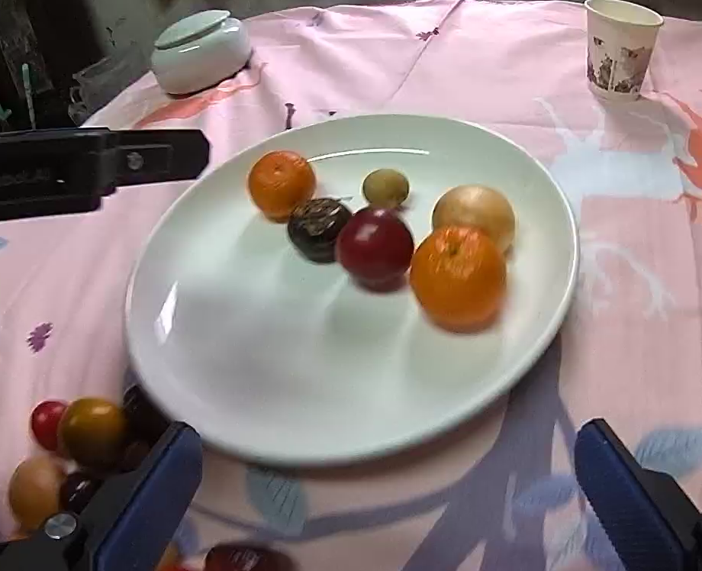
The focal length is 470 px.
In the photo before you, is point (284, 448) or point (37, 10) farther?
point (37, 10)

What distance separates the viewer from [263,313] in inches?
10.30

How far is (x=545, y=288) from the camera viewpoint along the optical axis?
0.209m

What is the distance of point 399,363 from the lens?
0.723 ft

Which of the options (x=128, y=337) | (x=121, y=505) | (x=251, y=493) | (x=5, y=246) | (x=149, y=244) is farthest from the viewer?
(x=5, y=246)

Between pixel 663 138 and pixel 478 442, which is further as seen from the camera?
pixel 663 138

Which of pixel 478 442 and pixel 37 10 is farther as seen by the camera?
pixel 37 10

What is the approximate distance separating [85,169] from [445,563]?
18.3cm

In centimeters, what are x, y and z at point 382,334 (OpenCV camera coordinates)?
(1.6, 2.5, 23.4)

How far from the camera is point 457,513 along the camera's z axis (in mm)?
172

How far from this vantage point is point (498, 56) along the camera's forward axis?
439 mm

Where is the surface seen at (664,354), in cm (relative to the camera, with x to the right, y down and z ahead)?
(15.0, 3.3, 18.8)

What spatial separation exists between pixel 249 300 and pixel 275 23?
0.603 meters

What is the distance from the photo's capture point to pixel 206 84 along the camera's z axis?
1.801ft

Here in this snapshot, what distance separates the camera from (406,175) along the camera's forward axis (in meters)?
0.310

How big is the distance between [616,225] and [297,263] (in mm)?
196

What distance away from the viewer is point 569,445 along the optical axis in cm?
17.5

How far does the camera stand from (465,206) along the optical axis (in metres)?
0.239

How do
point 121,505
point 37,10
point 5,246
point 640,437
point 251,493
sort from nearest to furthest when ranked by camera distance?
point 121,505
point 640,437
point 251,493
point 5,246
point 37,10

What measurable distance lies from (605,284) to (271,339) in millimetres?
182

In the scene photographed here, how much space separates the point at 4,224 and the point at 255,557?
48.9 cm

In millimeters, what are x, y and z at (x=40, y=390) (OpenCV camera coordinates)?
(-217, 70, 267)

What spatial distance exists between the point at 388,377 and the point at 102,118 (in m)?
0.575
